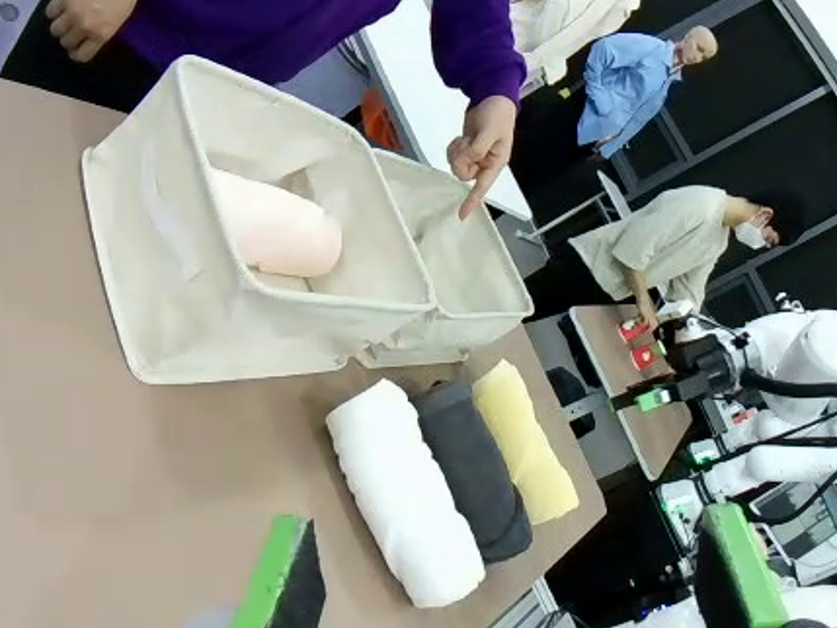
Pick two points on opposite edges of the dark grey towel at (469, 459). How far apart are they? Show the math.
Real size ~ 20.1 cm
Edge pixels: (435, 387), (514, 555)
Size in pixels = sqrt((514 - 435)**2 + (555 - 387)**2) = 186 px
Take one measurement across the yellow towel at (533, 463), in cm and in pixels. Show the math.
Real size ~ 21.0 cm
Edge pixels: (490, 371), (558, 516)
Size in pixels = sqrt((558 - 490)**2 + (516 - 371)**2) = 160 px
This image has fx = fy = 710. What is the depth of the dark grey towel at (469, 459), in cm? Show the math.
Depth = focal length * real size / size in pixels = 710 * 20.1 / 186 = 76.7 cm
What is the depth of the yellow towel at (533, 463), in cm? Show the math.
Depth = focal length * real size / size in pixels = 710 * 21.0 / 160 = 93.2 cm
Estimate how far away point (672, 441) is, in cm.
241.1
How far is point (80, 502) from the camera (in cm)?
39.2
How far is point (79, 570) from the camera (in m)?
0.366
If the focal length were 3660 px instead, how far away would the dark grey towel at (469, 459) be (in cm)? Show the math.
Depth = focal length * real size / size in pixels = 3660 * 20.1 / 186 = 395.5 cm
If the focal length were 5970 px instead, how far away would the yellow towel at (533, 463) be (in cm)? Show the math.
Depth = focal length * real size / size in pixels = 5970 * 21.0 / 160 = 783.6 cm
